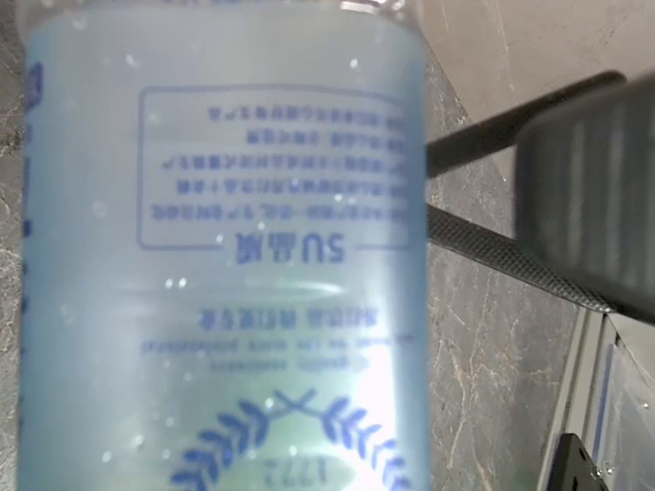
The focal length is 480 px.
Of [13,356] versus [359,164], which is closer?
[359,164]

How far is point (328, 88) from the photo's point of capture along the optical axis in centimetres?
5.5

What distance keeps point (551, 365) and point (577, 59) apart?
286 millimetres

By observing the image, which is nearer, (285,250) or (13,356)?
(285,250)

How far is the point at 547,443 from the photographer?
1.515 feet

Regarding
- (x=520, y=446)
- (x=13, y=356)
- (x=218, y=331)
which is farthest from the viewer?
(x=520, y=446)

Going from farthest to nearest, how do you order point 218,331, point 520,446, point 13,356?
point 520,446 > point 13,356 > point 218,331

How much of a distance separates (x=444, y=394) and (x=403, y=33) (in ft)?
1.114

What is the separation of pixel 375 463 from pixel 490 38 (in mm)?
585

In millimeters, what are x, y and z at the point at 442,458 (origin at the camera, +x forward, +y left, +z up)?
(350, -70, -131)

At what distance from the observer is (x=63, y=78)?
4.9cm

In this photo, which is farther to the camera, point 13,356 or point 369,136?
point 13,356

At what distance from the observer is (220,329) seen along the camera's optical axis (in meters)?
0.050

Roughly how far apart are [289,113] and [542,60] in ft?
1.882

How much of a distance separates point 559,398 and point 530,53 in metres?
0.326

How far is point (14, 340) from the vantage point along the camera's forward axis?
0.557ft

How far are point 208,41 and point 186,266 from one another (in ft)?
0.078

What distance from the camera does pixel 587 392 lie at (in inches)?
21.56

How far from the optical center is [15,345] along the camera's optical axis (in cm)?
17.0

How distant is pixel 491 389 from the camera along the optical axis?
1.379 ft

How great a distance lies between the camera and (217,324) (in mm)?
50

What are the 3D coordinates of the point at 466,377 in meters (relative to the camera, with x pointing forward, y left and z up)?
(0.400, -0.099, -0.092)

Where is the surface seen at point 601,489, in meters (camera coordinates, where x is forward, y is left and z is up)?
(0.484, -0.223, -0.193)
